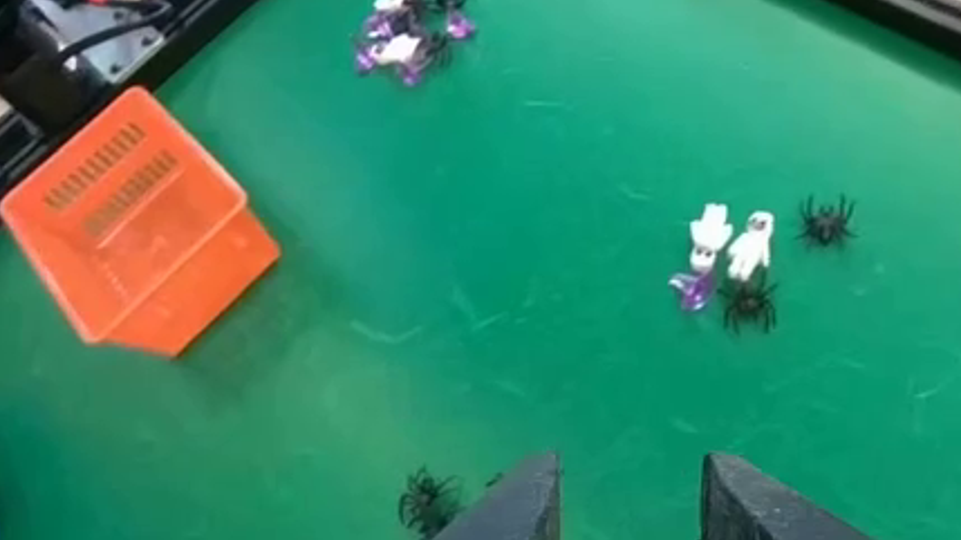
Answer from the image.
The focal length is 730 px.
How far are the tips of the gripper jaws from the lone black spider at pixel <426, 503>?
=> 0.264 meters
